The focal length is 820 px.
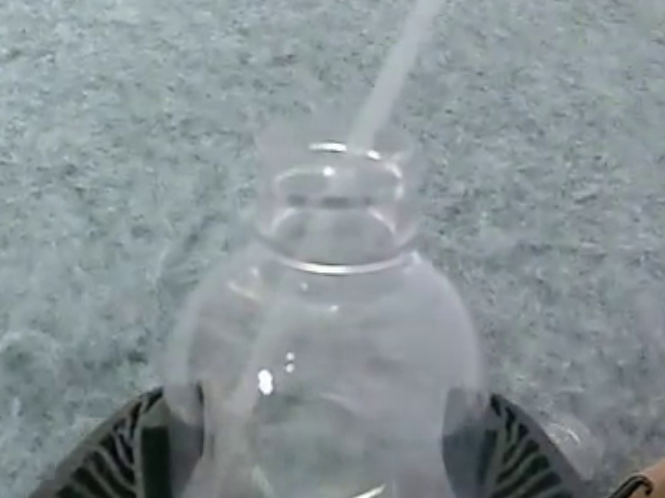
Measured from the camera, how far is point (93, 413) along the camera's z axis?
0.219m

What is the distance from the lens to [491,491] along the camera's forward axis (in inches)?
3.99

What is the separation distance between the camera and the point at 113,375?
0.744 feet

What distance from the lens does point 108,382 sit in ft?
0.738

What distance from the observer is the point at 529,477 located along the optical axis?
0.335 ft
